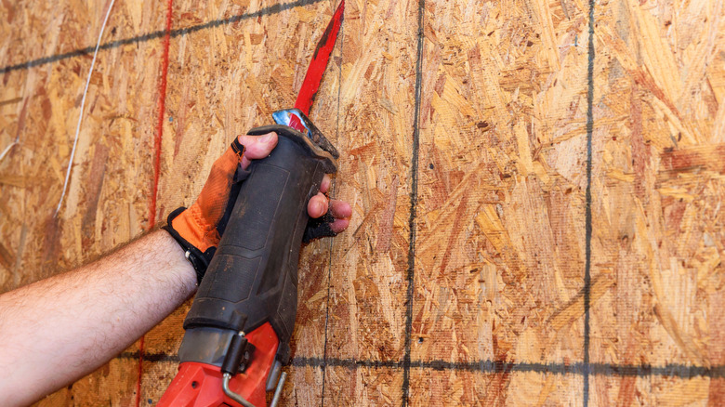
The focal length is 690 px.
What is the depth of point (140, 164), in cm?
74.6
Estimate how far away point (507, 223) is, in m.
0.581
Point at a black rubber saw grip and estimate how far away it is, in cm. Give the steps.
Position in the image: (264, 241)
Edges: (230, 328), (301, 133)
Apparent span = sqrt((301 - 230)^2 + (328 - 133)^2) = 208 px
Real span ≈ 16.9 cm
Distance from the camera = focal length * real span / apparent span = 690 * 16.9 / 208 = 56.1 cm
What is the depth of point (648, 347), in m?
0.527
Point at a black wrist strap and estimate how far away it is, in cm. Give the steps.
Position in the image: (190, 248)
Edges: (168, 215), (205, 272)
Apparent span = sqrt((205 - 168)^2 + (272 - 215)^2) = 68 px
Real span ≈ 6.3 cm
Distance from the camera = focal length * real span / apparent span = 690 * 6.3 / 68 = 63.9 cm
